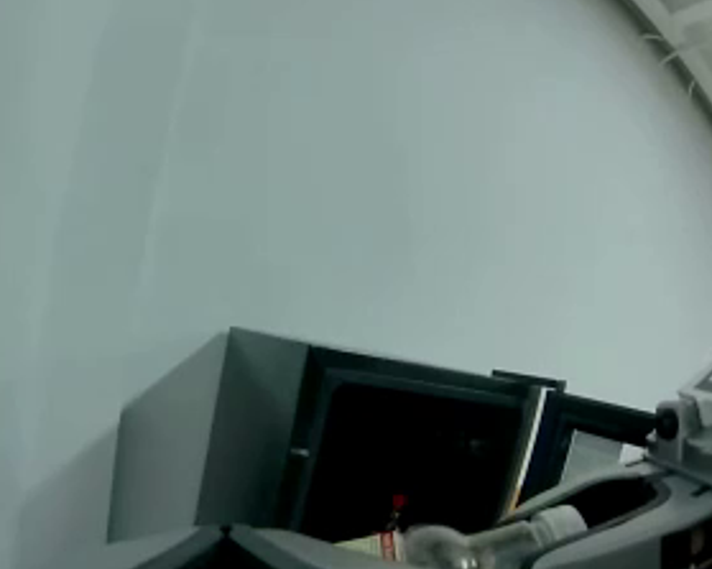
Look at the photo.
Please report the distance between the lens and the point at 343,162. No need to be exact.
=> 82 cm.
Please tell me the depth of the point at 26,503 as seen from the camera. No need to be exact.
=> 41 cm.
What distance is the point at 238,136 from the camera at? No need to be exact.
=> 70 cm.
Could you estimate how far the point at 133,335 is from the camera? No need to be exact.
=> 59 cm.
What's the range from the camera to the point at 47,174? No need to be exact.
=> 43 cm.
